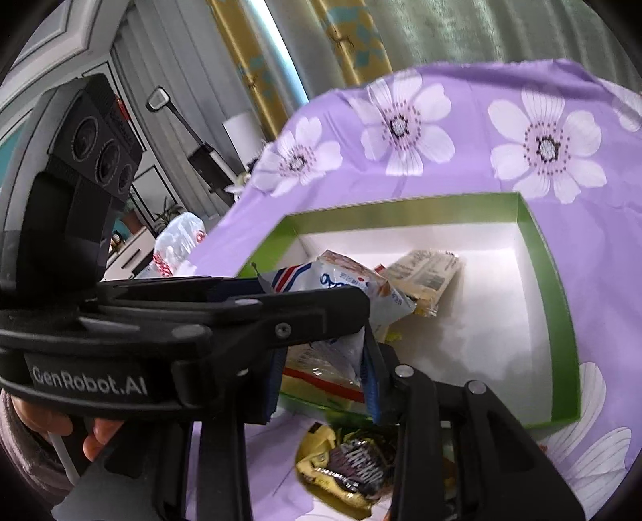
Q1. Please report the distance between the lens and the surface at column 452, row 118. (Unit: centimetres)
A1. 34.9 centimetres

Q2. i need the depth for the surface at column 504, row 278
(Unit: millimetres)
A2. 188 millimetres

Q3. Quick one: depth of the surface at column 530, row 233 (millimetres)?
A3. 146 millimetres

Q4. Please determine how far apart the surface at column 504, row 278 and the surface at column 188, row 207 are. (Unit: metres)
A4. 2.548 metres

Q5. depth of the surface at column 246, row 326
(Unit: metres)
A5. 0.062 metres

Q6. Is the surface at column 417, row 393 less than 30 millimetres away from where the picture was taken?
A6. no

